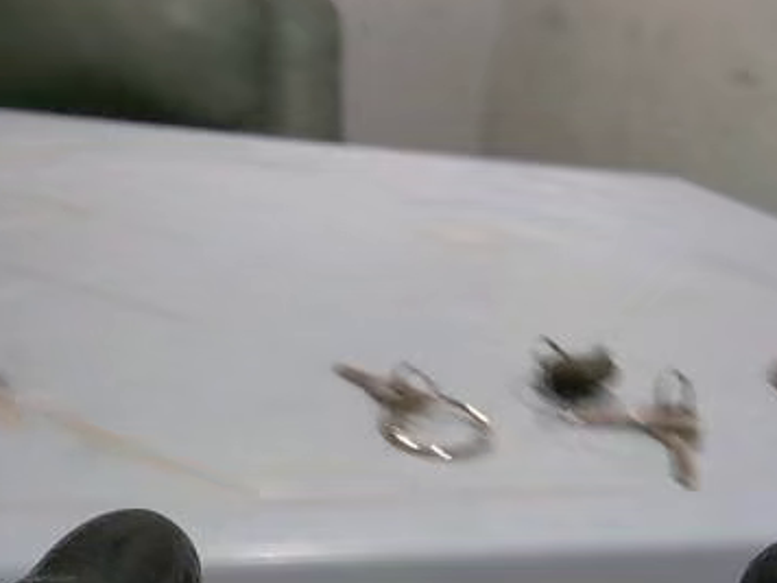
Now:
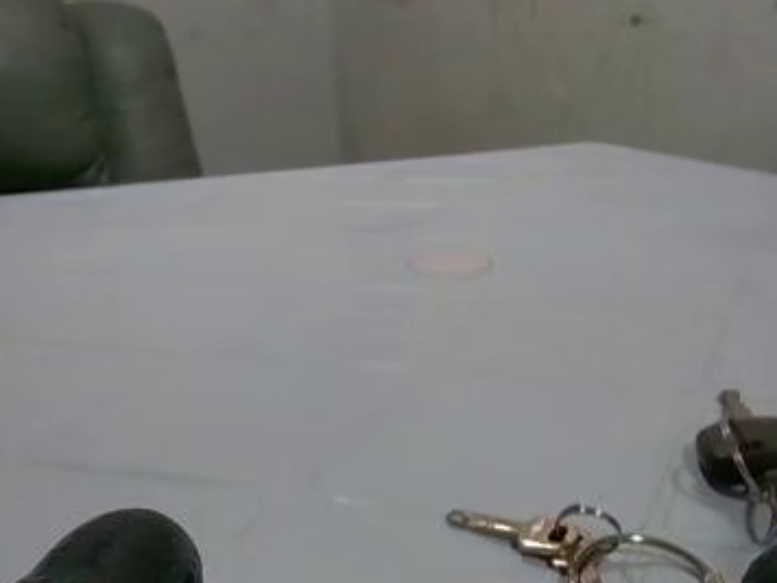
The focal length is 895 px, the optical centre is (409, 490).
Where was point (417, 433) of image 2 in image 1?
[355, 325]
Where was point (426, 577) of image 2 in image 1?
[300, 393]
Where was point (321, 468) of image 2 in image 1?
[273, 328]
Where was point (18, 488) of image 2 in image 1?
[67, 298]
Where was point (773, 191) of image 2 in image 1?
out of view
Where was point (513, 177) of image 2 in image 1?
[575, 189]
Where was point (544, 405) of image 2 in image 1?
[460, 328]
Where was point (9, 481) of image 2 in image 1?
[63, 294]
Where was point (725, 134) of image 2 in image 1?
out of view
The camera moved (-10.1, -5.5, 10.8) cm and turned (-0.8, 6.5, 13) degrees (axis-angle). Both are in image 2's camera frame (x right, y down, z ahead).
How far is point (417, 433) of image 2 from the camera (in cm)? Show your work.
Match in image 1: (355, 325)
Lens distortion: small
Corrected for the turn = (355, 325) rotated by (0.8, -6.5, -13) degrees = (214, 338)
Parallax in x = 214 - 417 = -203 px
Pixels from centre = 214 - 409 = -195 px
Depth = (focal length · move right - pixels from centre · move ahead) / parallax = (895 · (-10.1) - (-195) · 10.8) / (-203) = (-9039.5 - (-2106)) / (-203) = -6933.5 / (-203) = 34.2 cm
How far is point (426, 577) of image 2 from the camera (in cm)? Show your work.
Match in image 1: (300, 393)
Lens distortion: small
Corrected for the turn = (300, 393) rotated by (0.8, -6.5, -13) degrees = (175, 417)
Parallax in x = 175 - 426 = -251 px
Pixels from centre = 175 - 409 = -234 px
Depth = (focal length · move right - pixels from centre · move ahead) / parallax = (895 · (-10.1) - (-234) · 10.8) / (-251) = (-9039.5 - (-2527.2)) / (-251) = -6512.3 / (-251) = 25.9 cm
